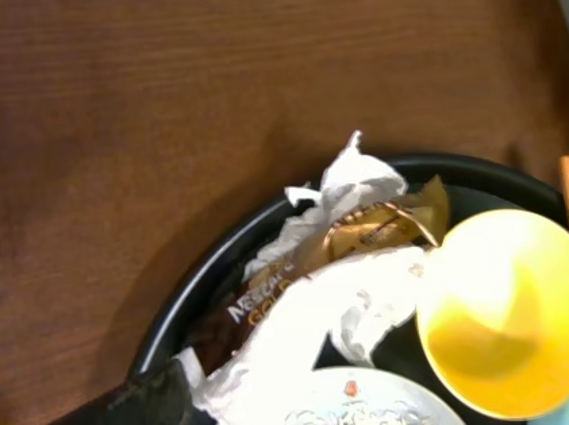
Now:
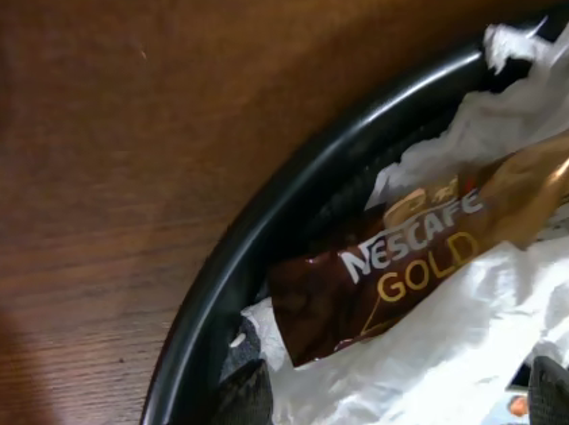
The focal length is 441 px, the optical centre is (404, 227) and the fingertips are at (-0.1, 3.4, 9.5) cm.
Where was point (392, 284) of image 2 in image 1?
[256, 315]
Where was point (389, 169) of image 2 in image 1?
[251, 261]
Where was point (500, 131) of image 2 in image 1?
[304, 233]
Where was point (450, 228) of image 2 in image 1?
[280, 280]
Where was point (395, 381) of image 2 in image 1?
[255, 350]
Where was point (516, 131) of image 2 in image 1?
[310, 232]
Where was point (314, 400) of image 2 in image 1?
[217, 380]
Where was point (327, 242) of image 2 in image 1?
[220, 304]
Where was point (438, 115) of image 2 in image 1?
[274, 231]
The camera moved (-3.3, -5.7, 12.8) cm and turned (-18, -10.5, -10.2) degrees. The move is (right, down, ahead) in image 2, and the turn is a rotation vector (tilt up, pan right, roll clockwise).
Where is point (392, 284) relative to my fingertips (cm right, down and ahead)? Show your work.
Match in image 1: (256, 315)
Lens distortion: small
Without the rotation = (256, 315) rotated by (18, 10.5, 10.2) degrees = (342, 155)
Parallax in y = 155 − 284 = -129 px
Pixels from centre = 155 − 227 = -72 px
Depth = (focal length × move down − pixels from centre × move ahead) / parallax = (441 × (-5.7) − (-72) × 12.8) / (-129) = (-2513.7 − (-921.6)) / (-129) = -1592.1 / (-129) = 12.3 cm
Right of the camera = (x − centre x) × depth / focal length = (392 − 404) × 12.3 / 441 = -0.3 cm
Down from the camera = (y − centre y) × depth / focal length = (284 − 227) × 12.3 / 441 = 1.6 cm
From the fingertips = (right, down, depth) − fingertips = (-0.3, 1.6, 12.3) − (-0.1, 3.4, 9.5) = (-0.2, -1.8, 2.8) cm
Is that point where the fingertips would close? no
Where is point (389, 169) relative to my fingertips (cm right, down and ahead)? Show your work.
Match in image 1: (251, 261)
Lens distortion: small
Without the rotation = (251, 261) rotated by (18, 10.5, 10.2) degrees = (343, 102)
Parallax in y = 102 − 169 = -67 px
Pixels from centre = 102 − 227 = -125 px
Depth = (focal length × move down − pixels from centre × move ahead) / parallax = (441 × (-5.7) − (-125) × 12.8) / (-67) = (-2513.7 − (-1600)) / (-67) = -913.7 / (-67) = 13.6 cm
Right of the camera = (x − centre x) × depth / focal length = (389 − 404) × 13.6 / 441 = -0.5 cm
Down from the camera = (y − centre y) × depth / focal length = (169 − 227) × 13.6 / 441 = -1.8 cm
From the fingertips = (right, down, depth) − fingertips = (-0.5, -1.8, 13.6) − (-0.1, 3.4, 9.5) = (-0.4, -5.2, 4.1) cm
Is that point where the fingertips would close? no
